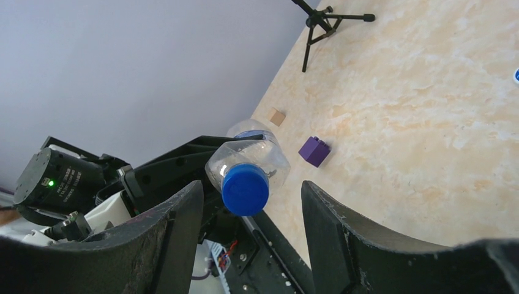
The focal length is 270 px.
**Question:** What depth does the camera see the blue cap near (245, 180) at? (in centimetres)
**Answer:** 16.3 cm

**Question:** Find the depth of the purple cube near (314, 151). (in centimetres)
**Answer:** 45.2 cm

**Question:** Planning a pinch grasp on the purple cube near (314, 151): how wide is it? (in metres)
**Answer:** 0.044 m

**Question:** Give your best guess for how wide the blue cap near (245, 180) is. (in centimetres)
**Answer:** 2.9 cm

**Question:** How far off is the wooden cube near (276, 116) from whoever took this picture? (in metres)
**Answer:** 0.625 m

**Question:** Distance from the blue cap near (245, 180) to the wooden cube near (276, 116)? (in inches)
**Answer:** 18.6 in

